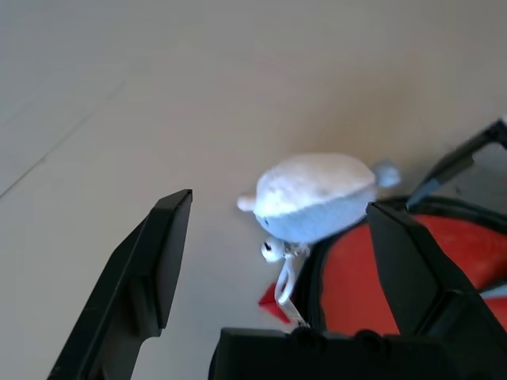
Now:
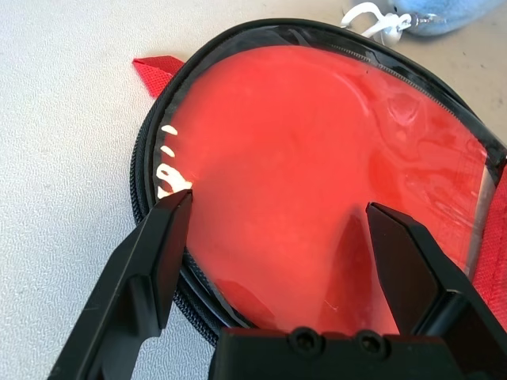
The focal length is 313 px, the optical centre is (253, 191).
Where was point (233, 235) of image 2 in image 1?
out of view
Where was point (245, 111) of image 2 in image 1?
hidden
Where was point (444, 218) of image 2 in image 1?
out of view
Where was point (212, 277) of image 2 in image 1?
out of view
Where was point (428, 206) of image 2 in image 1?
out of view
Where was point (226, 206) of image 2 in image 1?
out of view
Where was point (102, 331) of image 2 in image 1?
on the gripper
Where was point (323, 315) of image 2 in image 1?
out of view
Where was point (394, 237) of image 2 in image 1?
on the gripper
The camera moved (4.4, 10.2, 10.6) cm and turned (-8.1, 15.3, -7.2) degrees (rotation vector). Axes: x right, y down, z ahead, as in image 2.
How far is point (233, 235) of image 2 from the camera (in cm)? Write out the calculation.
In image 1: out of view, so can't triangulate
Estimated depth ≈ 12.9 cm
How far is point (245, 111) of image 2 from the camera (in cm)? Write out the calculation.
In image 1: hidden, so can't triangulate
Estimated depth ≈ 15.4 cm
